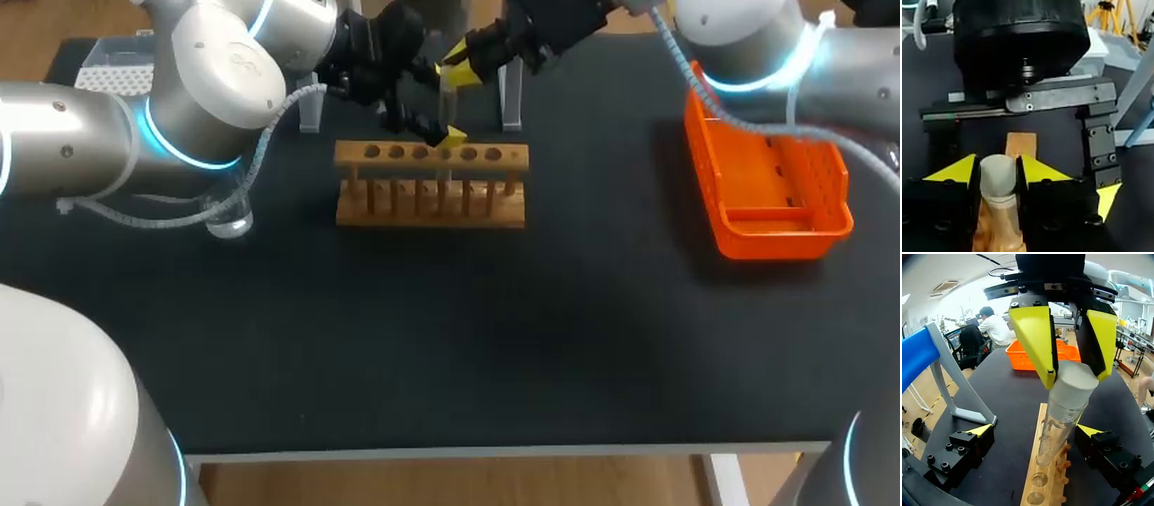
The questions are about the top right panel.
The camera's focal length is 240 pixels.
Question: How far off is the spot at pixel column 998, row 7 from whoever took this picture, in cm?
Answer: About 8.8 centimeters

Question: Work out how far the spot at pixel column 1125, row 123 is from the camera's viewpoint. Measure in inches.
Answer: About 17.4 inches

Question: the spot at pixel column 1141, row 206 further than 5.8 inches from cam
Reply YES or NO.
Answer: YES

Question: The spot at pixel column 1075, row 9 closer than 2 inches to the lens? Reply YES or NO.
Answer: NO

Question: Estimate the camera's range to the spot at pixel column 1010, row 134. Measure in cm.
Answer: About 30.4 centimeters

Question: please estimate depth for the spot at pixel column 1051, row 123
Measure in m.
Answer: About 0.438 meters

